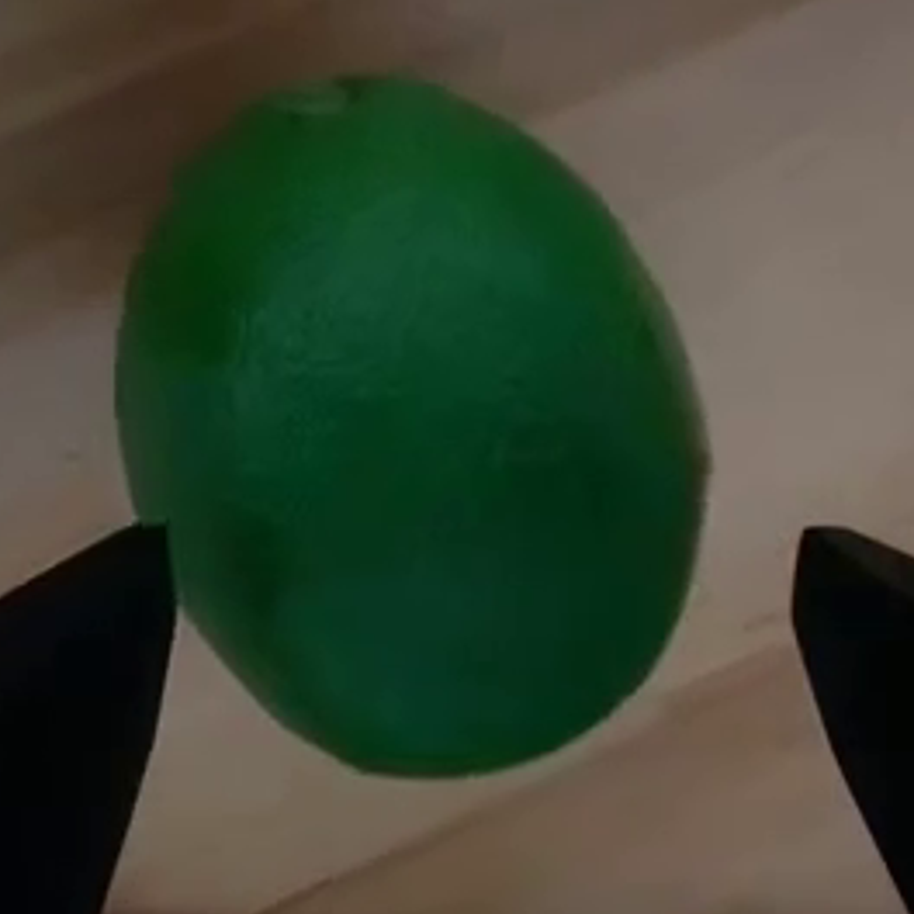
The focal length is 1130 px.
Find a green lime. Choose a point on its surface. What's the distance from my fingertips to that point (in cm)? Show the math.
Where the fingertips would meet: at (499, 583), depth ≈ 11.0 cm
Green lime: at (406, 431), depth ≈ 10.9 cm
Ahead = object depth − fingertip depth = 10.9 − 11.0 = -0.1 cm
Right of the fingertips ≈ -0.9 cm
Down from the fingertips ≈ -1.5 cm
Distance = √(ahead² + right² + down²) = √((-0.1)² + (-0.9)² + (-1.5)²) = 1.8 cm
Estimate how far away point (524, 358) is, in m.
0.11
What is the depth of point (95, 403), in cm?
16.0
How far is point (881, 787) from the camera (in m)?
0.09
